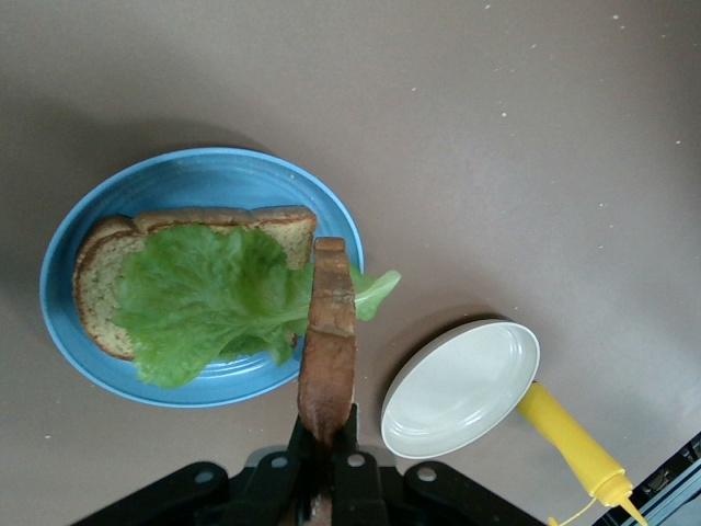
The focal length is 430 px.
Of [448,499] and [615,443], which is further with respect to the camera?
[615,443]

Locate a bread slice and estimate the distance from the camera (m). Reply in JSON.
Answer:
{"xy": [105, 274], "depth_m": 0.247}

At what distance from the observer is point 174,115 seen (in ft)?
0.786

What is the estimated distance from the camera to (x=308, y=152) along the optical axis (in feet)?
0.923

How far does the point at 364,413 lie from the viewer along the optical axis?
456mm

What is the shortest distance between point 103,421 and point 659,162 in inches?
22.06

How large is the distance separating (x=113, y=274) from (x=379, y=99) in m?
0.199

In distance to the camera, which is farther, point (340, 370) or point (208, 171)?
point (208, 171)

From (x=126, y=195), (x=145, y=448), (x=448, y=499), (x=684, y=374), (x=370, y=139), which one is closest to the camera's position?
(x=448, y=499)

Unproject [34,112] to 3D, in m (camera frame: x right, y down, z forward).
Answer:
(-0.162, -0.079, 0.214)

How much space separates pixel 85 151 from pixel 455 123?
9.43 inches

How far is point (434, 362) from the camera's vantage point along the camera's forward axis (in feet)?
1.462

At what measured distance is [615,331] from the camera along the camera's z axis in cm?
57.8

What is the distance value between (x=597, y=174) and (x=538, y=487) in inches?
25.20

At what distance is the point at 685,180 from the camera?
0.456m

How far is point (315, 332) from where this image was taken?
5.63 inches

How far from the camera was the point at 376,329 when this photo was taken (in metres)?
0.394

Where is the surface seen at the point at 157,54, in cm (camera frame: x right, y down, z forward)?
(-10.3, -11.2, 22.1)
